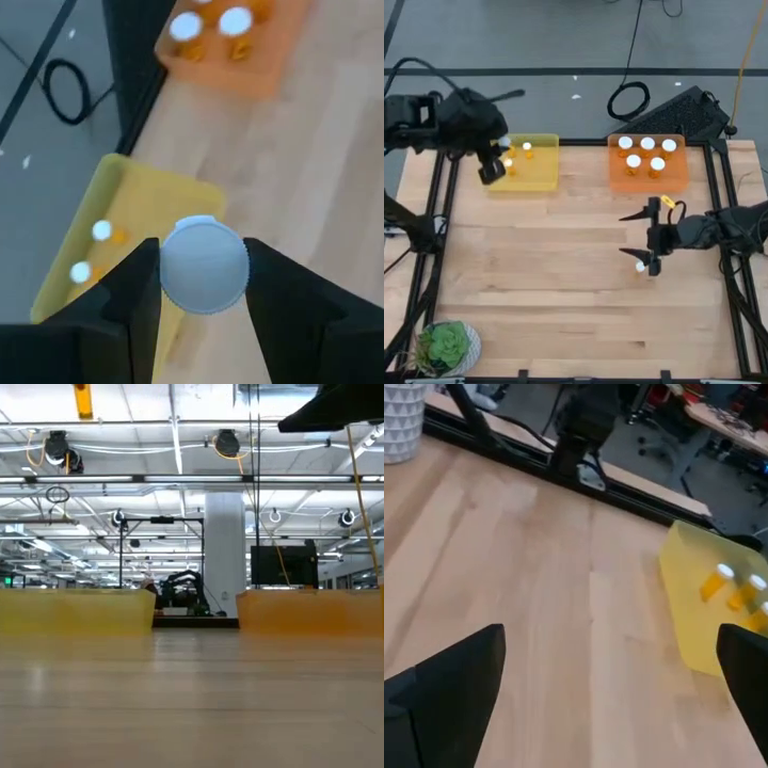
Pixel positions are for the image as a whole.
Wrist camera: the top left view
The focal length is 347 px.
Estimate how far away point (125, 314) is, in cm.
6.2
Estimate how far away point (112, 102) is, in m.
1.58
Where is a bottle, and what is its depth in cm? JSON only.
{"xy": [201, 265], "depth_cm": 9.6}
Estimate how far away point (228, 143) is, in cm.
51.5
